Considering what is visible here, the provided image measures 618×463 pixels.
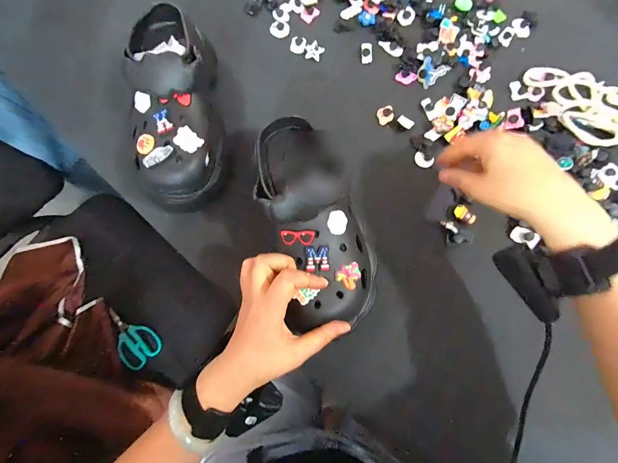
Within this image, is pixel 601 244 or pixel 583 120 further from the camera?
pixel 583 120

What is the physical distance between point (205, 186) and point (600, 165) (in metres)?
0.496

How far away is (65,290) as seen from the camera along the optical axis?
0.689 meters

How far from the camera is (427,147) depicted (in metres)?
0.411

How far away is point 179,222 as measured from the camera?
1.283 feet

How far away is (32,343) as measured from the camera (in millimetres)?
620

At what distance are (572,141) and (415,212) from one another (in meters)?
0.223

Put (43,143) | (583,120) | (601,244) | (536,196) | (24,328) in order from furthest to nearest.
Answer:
(43,143) → (24,328) → (583,120) → (536,196) → (601,244)

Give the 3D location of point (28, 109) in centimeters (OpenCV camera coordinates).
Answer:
(-62.1, -27.1, 69.6)

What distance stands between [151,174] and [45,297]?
0.540 metres

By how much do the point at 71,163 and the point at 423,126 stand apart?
91.3cm

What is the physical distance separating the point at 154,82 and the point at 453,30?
399 millimetres

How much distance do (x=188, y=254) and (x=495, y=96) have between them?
1.523 ft

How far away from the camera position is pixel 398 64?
0.443 meters

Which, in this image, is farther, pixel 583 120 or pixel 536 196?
pixel 583 120

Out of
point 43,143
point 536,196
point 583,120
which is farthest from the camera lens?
point 43,143

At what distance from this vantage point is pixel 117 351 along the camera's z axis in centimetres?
67.5

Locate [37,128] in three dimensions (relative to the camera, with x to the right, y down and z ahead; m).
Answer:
(-0.649, -0.247, 0.750)

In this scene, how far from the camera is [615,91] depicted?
1.383 ft

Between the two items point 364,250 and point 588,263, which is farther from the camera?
point 364,250

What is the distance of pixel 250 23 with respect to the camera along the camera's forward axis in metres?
0.456

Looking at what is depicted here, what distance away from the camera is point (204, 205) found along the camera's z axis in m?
0.393

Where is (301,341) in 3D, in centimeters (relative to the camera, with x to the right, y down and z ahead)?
(-0.7, 10.3, 29.4)
